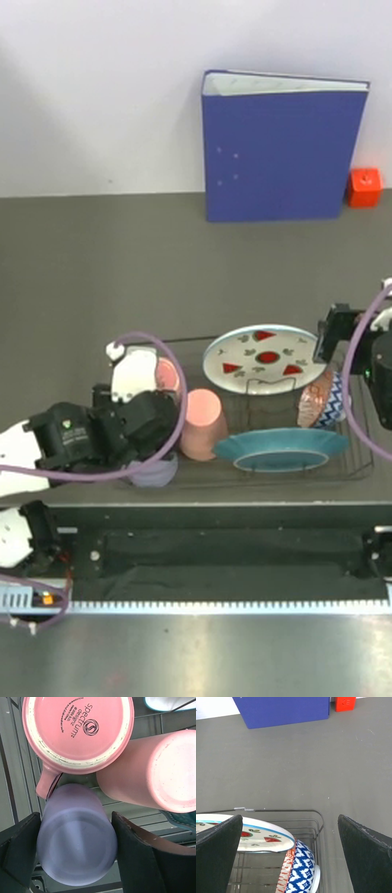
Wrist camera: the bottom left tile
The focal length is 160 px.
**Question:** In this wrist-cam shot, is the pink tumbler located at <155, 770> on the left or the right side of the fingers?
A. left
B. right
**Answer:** B

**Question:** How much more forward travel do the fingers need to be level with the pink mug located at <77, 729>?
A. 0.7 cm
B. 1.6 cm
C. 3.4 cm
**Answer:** C

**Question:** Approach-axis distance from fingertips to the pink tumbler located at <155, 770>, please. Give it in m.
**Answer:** 0.008 m.

